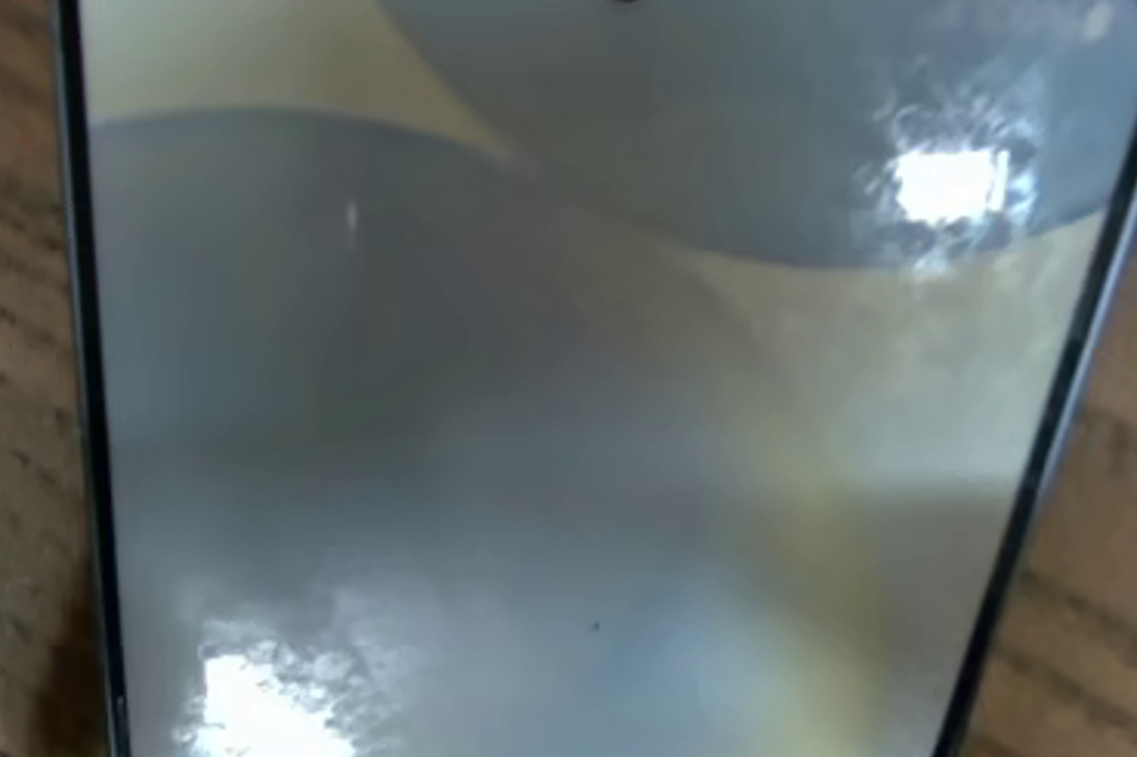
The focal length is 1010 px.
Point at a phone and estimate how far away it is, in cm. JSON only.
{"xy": [600, 251], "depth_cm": 7.0}
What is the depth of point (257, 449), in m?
0.076
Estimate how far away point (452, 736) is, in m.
0.086
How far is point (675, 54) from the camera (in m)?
0.065
